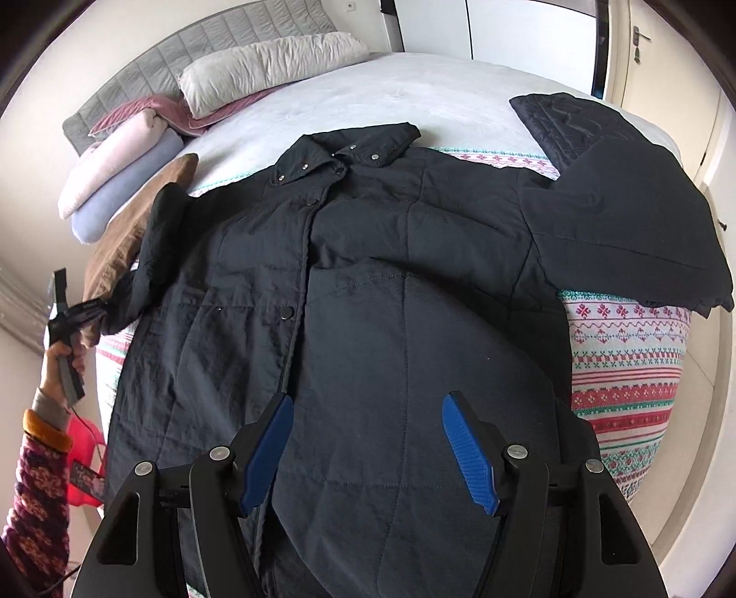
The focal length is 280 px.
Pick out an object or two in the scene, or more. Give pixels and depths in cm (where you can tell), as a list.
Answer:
- large black jacket (368, 258): 29.4 cm
- red chair (88, 442)

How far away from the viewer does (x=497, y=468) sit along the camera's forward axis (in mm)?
66

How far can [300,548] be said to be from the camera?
16.9 centimetres

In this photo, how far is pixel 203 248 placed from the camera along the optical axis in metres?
0.378

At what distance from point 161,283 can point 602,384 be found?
22.08 inches

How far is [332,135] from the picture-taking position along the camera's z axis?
46.9cm

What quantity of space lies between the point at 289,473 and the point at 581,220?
373 millimetres

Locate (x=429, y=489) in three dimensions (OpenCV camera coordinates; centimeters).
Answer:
(4.1, 11.9, 16.6)

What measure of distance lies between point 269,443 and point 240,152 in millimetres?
812

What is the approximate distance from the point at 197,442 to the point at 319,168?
429mm

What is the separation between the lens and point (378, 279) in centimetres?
26.3

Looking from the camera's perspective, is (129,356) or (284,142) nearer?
(129,356)

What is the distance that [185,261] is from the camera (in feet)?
1.209

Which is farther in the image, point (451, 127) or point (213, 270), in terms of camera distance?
point (451, 127)

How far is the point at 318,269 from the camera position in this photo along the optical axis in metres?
0.307

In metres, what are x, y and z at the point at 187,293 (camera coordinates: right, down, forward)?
(-0.262, -0.035, 0.346)

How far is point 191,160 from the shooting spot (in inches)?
21.90

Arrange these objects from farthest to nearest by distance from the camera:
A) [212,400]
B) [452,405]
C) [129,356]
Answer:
[129,356]
[212,400]
[452,405]
